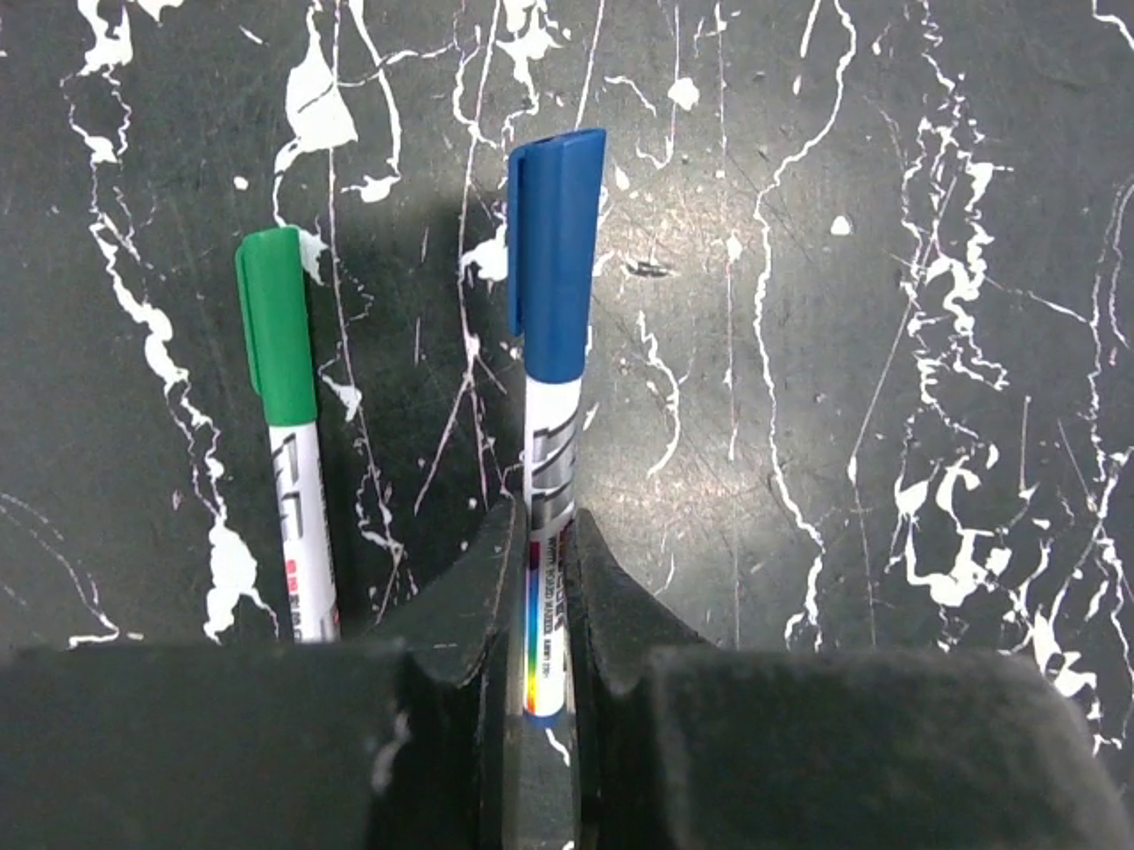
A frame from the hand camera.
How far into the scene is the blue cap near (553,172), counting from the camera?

About 9.5cm.

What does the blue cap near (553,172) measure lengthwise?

About 3.8cm.

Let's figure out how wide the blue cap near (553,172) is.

About 1.3cm.

